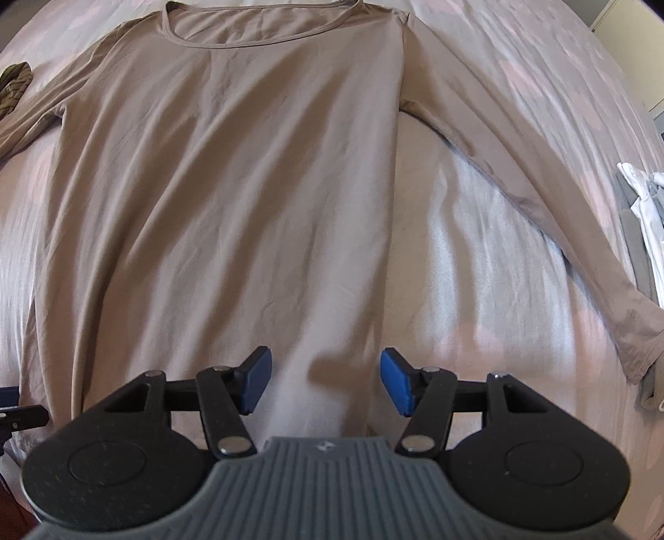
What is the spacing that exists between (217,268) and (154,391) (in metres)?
0.13

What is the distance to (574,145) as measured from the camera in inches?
10.97

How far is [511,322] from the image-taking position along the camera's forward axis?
0.21m

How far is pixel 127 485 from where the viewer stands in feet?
0.12

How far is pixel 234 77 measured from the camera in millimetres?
239

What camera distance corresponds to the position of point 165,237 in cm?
19.7

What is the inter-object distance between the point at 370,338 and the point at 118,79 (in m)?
0.35

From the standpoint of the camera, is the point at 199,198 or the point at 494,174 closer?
the point at 199,198

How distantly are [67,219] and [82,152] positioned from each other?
6.8cm

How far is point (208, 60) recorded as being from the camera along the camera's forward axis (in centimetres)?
24.3

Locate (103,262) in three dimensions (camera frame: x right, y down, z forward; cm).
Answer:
(-16.5, -0.7, 18.3)

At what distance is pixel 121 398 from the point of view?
6.5cm

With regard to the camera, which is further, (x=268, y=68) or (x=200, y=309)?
(x=268, y=68)

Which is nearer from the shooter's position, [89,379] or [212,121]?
[89,379]

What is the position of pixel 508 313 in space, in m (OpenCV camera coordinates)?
(0.136, 0.032, 0.211)

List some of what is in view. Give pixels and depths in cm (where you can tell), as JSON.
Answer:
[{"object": "small olive striped cloth", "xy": [13, 84]}, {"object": "taupe long-sleeved shirt", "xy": [233, 199], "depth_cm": 20.9}]

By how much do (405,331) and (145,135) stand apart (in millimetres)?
260

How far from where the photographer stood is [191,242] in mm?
198
